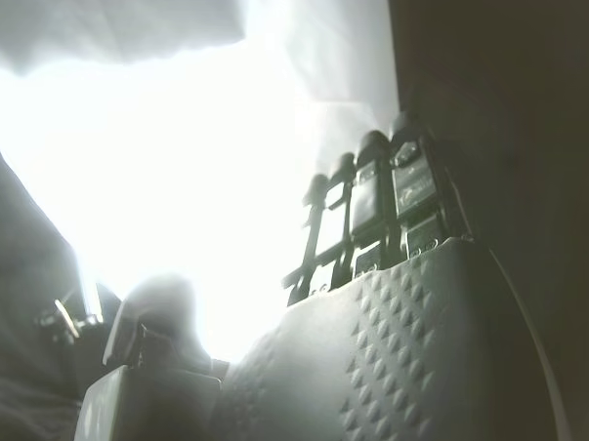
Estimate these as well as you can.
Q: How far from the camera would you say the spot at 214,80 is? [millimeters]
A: Approximately 381 millimeters
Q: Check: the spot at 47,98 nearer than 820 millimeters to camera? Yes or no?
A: Yes
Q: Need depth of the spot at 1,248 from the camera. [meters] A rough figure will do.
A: Approximately 0.84 meters
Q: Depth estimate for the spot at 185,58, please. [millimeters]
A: Approximately 378 millimeters
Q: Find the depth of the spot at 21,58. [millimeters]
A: Approximately 443 millimeters
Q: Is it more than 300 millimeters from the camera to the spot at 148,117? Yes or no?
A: Yes
